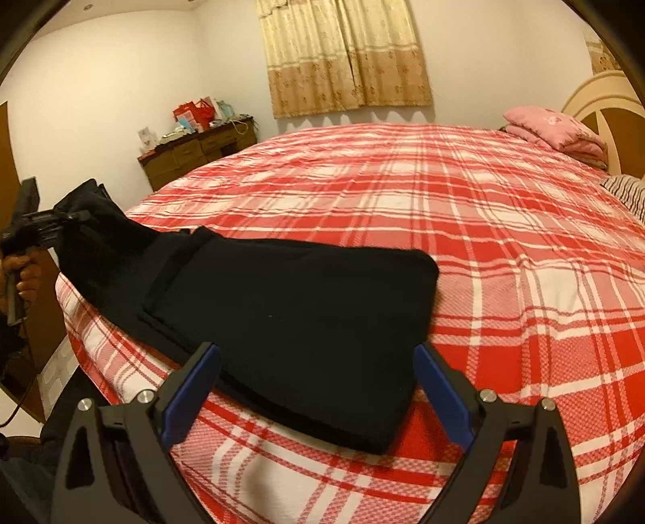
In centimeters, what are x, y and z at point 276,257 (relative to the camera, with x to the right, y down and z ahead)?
(-3.3, -1.5, 21.2)

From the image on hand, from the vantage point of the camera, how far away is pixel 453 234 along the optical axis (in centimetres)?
22.5

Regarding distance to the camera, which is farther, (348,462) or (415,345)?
(415,345)

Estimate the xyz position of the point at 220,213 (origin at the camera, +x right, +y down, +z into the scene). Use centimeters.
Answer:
(-16.5, -10.7, 39.9)

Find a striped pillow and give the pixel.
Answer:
(629,193)

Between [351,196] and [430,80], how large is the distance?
212.0cm

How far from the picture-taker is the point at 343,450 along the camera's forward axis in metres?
0.109

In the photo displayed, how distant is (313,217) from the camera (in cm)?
31.1

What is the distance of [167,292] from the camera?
22.3 centimetres

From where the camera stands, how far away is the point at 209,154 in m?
2.010

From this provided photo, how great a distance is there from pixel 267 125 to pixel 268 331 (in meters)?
2.812

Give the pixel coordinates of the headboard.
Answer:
[604,100]

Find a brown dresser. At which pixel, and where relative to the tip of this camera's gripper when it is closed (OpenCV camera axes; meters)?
[198, 153], offset (-1.028, -1.106, 1.677)

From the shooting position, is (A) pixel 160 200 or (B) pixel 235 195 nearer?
(B) pixel 235 195

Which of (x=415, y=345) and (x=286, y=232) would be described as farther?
(x=286, y=232)

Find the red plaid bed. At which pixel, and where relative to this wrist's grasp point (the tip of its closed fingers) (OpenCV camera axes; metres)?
(484,225), offset (0.191, -0.092, 0.099)

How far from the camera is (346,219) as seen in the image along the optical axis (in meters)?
0.289

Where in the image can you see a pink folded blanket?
(556, 131)

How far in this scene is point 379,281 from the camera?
0.548 feet

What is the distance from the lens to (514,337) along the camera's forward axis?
0.388ft

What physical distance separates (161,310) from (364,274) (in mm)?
192

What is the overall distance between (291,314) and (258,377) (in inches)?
1.93
